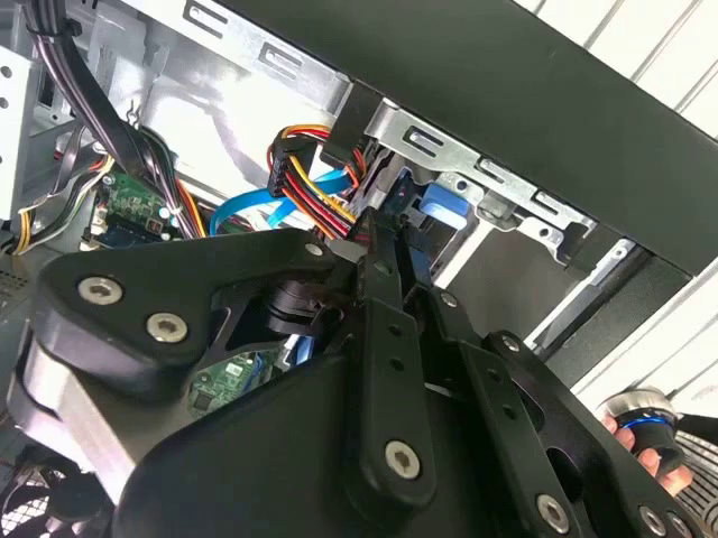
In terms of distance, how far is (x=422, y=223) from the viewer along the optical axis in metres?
0.164

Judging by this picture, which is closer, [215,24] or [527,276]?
[215,24]

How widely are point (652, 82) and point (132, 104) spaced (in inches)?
12.44

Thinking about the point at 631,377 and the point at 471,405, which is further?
the point at 631,377

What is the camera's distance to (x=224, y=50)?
0.122 metres

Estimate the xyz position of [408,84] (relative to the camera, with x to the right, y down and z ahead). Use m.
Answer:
(0.014, -0.050, 0.121)

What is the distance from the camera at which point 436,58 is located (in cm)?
11.8

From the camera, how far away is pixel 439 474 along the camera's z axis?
0.075 m

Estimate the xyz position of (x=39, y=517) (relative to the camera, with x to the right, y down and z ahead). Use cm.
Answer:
(-23.4, 18.6, 32.4)

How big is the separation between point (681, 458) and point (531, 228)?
366 mm

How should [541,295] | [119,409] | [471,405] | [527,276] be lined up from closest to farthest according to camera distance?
[119,409] < [471,405] < [541,295] < [527,276]

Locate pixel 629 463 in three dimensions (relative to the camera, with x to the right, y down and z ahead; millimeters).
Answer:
(58, 42, 93)

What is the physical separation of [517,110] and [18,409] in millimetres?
135

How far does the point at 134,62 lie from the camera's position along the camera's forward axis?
0.740 feet

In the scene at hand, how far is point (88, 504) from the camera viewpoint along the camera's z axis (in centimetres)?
33.2

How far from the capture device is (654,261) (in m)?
0.145

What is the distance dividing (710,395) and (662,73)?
311mm

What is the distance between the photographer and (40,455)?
0.343 metres

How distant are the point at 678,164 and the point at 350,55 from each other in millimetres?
100

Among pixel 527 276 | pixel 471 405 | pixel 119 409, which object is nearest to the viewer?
pixel 119 409

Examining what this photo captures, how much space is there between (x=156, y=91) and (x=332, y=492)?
0.980ft

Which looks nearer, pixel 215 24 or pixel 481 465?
pixel 481 465

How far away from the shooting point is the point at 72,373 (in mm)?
68
